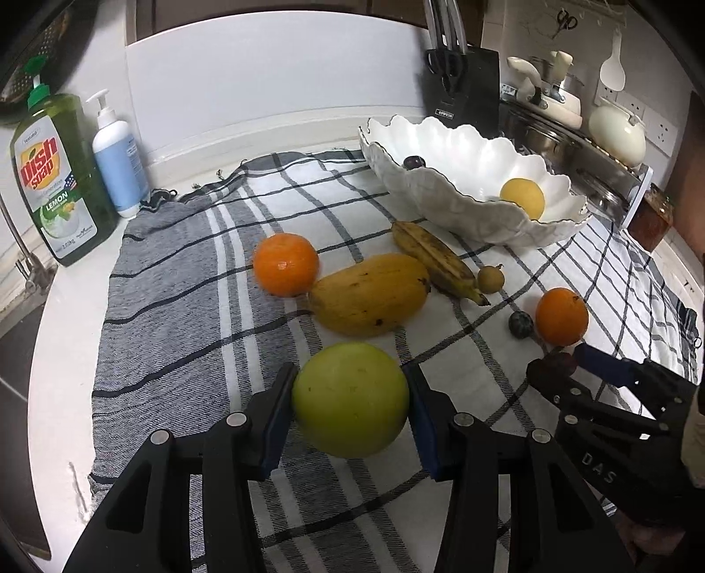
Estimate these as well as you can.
the orange @ (562, 316) range from camera = 15.2 cm.
the white scalloped bowl @ (445, 194) range from camera = 18.6 cm.
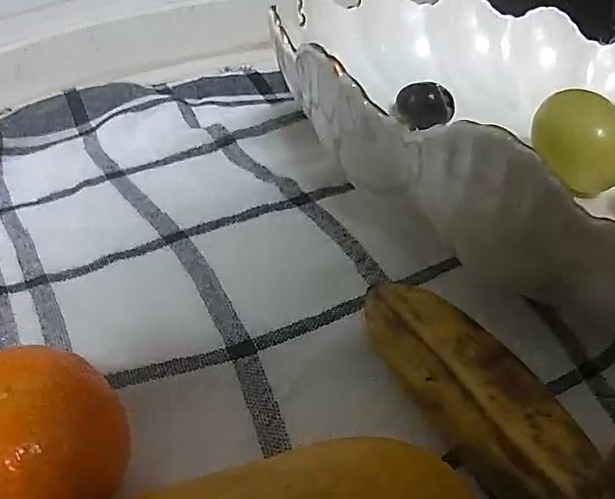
the spot at (594, 48) range from camera = 30.6 cm.
the spotted banana @ (499, 415) range from camera = 11.4 cm.
